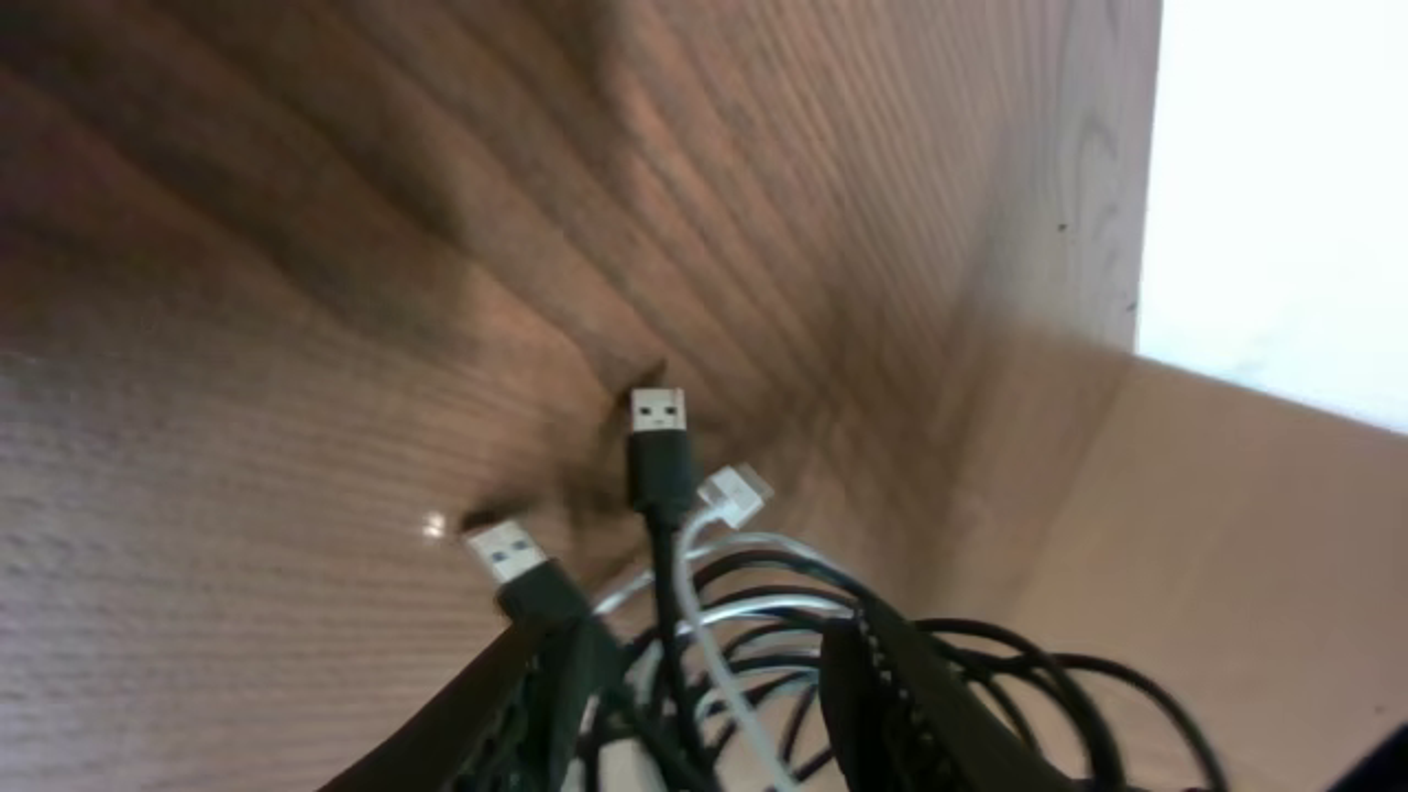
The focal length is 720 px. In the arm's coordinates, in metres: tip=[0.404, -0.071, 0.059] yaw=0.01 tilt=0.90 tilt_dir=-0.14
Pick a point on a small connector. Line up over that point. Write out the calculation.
Small connector: at (507, 548)
Where the gripper would land: (413, 451)
Gap right in the image ~ 0.011 m
Gap up in the image ~ -0.028 m
Image right, in the arm's axes = (cos(yaw), sin(yaw)) = (cos(0.01), sin(0.01)) = (1.000, 0.010)
Image up, in the arm's axes = (-sin(yaw), cos(yaw)) = (-0.010, 1.000)
Move = gap right * image right + gap up * image up = 0.011 * (1.000, 0.010) + (-0.028) * (-0.010, 1.000) = (0.011, -0.028) m
Goal = tip + move = (0.404, -0.071) + (0.011, -0.028) = (0.415, -0.099) m
Distance to move = sqrt(0.011**2 + (-0.028)**2) = 0.030 m
Lined up before the move (within 0.02 m)? 0.030 >= 0.02, so no
